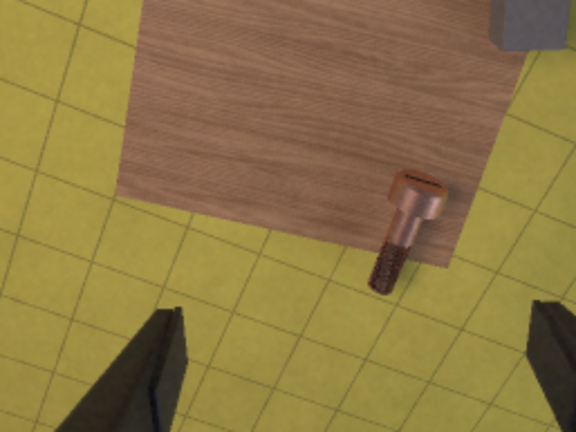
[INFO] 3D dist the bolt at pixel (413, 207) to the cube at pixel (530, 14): 141 millimeters.
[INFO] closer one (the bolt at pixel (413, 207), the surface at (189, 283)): The bolt at pixel (413, 207).
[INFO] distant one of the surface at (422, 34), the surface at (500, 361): The surface at (500, 361).
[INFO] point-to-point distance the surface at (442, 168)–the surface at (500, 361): 178 millimeters.
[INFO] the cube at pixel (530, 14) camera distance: 361 millimeters.
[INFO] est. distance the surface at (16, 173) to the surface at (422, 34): 301 millimeters.
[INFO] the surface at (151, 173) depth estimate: 463 millimeters.
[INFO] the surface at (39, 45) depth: 425 millimeters.
